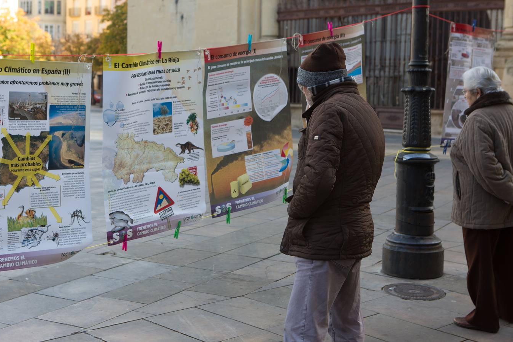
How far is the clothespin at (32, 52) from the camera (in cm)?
404.7
